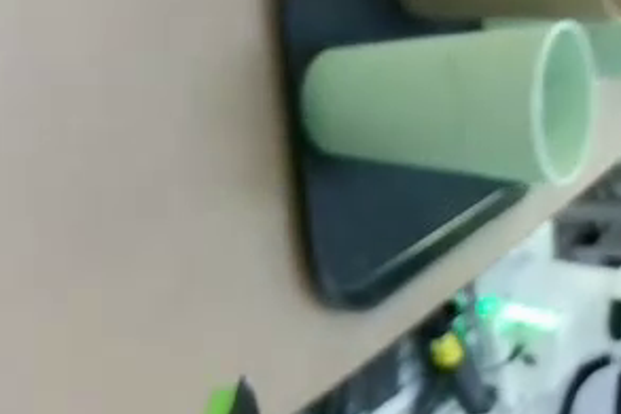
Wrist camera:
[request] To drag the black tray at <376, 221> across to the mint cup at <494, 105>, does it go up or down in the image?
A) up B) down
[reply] A
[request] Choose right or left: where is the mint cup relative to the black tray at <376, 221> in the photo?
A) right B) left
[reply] A
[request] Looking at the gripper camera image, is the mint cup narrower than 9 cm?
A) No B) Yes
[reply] B
